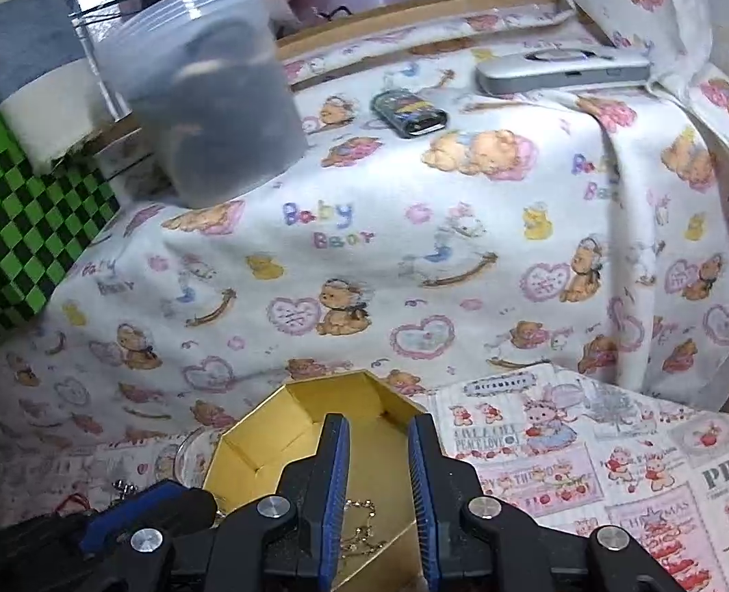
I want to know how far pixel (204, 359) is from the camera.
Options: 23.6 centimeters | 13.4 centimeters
23.6 centimeters
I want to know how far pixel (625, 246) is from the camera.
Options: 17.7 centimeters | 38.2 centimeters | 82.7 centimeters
17.7 centimeters
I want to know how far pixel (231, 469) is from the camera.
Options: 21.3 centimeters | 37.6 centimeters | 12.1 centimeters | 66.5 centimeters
21.3 centimeters
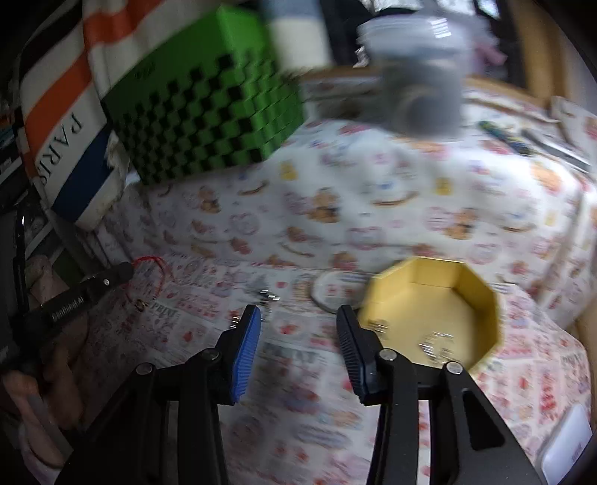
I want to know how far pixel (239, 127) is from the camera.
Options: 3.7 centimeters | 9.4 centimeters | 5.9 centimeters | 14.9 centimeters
14.9 centimeters
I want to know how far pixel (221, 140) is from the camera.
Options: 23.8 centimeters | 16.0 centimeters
16.0 centimeters
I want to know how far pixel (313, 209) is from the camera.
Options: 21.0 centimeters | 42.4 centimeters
21.0 centimeters
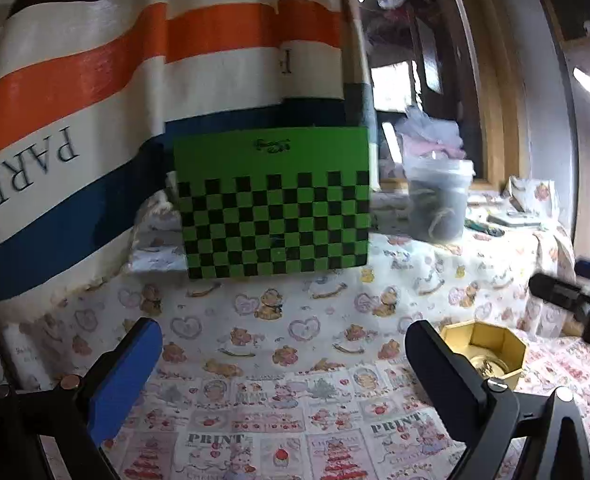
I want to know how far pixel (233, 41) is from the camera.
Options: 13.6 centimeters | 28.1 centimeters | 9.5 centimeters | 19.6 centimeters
28.1 centimeters
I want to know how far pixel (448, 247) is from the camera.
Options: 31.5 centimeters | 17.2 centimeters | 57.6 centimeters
31.5 centimeters
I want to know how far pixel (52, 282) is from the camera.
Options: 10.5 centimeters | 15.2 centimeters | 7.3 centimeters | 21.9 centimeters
21.9 centimeters
